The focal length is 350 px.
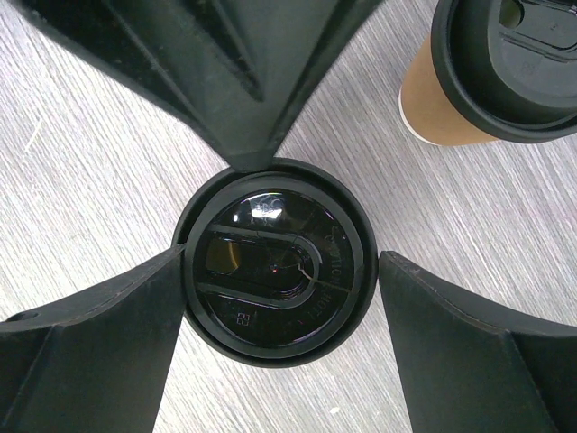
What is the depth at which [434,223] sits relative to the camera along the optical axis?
246 mm

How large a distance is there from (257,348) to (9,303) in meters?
0.207

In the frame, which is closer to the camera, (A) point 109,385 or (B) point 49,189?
(A) point 109,385

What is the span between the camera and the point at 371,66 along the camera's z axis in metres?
0.242

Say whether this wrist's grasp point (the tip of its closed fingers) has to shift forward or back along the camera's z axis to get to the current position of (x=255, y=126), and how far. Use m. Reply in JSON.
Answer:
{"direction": "back", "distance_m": 0.053}

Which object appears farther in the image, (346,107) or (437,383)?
(346,107)

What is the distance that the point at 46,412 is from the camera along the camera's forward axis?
0.219 ft

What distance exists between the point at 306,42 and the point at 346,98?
0.587ft

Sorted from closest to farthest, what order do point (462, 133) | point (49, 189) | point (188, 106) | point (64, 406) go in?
point (64, 406), point (188, 106), point (462, 133), point (49, 189)

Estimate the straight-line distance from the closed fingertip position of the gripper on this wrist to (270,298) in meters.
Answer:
0.019

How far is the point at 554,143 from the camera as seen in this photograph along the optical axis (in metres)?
0.246

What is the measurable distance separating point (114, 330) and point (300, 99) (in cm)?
7.3

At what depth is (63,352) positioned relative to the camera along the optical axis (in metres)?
0.067

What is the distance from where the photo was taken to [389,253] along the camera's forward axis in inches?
5.48

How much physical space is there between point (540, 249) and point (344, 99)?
0.174 m

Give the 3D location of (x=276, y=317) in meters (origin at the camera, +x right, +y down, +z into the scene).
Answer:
(-0.005, 0.040, 0.137)

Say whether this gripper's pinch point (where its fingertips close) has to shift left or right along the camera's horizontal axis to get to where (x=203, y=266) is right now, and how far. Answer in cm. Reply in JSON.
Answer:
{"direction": "left", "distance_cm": 3.1}

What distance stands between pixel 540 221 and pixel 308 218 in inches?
7.98

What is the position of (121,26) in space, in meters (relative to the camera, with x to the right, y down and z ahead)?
(-0.035, -0.039, 0.072)

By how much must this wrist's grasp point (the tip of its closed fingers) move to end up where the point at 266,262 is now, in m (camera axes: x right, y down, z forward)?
(-0.006, 0.000, -0.012)

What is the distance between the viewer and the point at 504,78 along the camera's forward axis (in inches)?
5.37

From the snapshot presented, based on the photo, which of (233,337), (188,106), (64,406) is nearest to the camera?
(64,406)

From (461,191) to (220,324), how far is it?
7.54 inches

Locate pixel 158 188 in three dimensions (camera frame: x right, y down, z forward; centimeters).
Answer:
(-9.0, -1.8, 24.0)

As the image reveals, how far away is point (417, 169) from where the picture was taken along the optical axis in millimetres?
244

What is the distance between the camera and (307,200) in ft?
0.449

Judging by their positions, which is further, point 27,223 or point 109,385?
point 27,223
